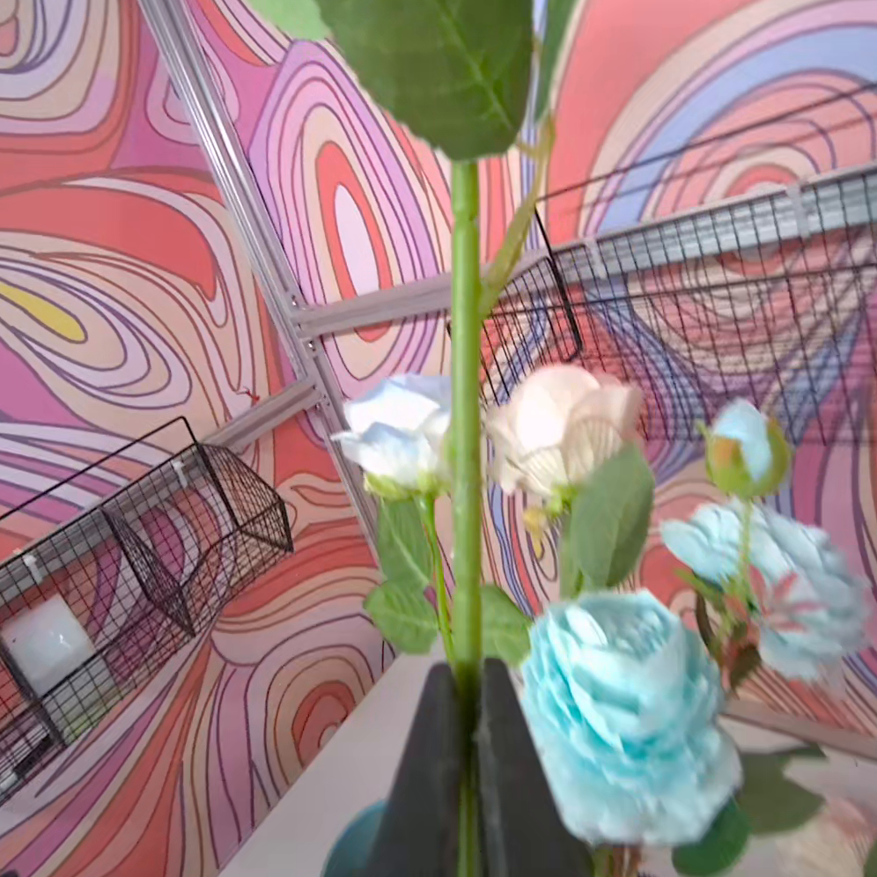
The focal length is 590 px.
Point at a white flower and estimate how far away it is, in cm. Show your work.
Position in the image: (566, 423)
Edges: (523, 380), (594, 468)
Size in the image = √((594 − 523)² + (468 − 380)²) = 113 px
Real size ≈ 4.9 cm
Depth = focal length × real size ÷ size in the image = 590 × 4.9 ÷ 113 = 25.6 cm
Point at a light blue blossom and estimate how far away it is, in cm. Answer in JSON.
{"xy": [619, 672], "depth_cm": 18.8}
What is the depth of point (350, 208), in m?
0.70
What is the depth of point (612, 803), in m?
0.18
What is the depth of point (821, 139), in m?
0.41
